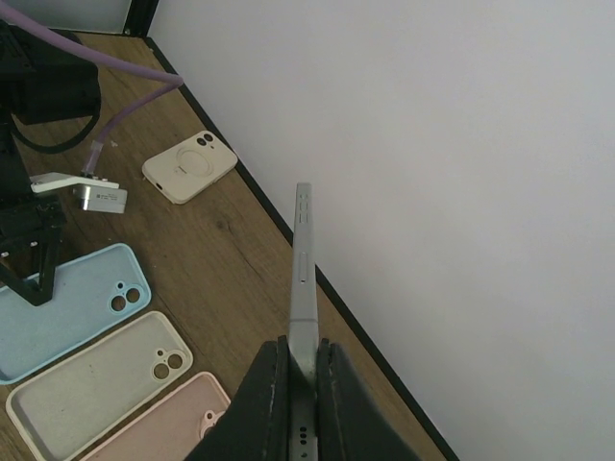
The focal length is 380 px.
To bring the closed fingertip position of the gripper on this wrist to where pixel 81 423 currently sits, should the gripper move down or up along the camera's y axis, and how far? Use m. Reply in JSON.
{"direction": "down", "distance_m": 0.136}

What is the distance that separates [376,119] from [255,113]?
215 millimetres

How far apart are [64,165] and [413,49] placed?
0.438 meters

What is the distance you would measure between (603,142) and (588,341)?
227mm

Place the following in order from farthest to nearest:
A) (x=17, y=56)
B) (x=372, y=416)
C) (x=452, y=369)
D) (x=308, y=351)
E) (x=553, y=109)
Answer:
1. (x=452, y=369)
2. (x=553, y=109)
3. (x=17, y=56)
4. (x=308, y=351)
5. (x=372, y=416)

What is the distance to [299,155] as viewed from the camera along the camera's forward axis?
0.583m

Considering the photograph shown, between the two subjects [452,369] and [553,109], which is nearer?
[553,109]

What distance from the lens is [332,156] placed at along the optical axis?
21.61 inches

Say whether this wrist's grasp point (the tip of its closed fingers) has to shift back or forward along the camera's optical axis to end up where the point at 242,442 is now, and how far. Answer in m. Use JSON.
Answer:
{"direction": "back", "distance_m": 0.041}

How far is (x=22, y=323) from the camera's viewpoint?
34.1 cm

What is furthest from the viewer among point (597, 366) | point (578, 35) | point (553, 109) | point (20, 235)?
point (597, 366)

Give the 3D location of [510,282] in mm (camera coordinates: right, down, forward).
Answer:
(252, 64, 457)

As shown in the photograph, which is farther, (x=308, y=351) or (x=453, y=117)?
(x=453, y=117)

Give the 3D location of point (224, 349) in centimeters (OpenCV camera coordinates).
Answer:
(-9.7, 14.1, 44.4)

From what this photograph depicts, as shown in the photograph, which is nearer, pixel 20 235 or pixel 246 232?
pixel 20 235

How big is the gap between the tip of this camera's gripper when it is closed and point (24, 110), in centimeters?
32.8

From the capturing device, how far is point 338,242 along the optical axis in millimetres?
594

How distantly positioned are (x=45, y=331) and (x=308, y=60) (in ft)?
1.474

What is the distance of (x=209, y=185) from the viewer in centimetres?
56.6

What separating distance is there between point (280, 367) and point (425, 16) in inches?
17.84

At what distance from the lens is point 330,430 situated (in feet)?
0.203

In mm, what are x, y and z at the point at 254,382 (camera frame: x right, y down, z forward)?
(-10, 29, 71)

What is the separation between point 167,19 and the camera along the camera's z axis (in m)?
0.656

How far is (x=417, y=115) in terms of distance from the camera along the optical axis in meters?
0.457

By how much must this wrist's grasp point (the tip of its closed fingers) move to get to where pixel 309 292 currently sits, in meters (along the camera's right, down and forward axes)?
(0.000, -0.017, 0.011)

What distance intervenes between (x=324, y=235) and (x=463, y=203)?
225 millimetres

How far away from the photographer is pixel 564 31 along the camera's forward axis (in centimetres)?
35.1
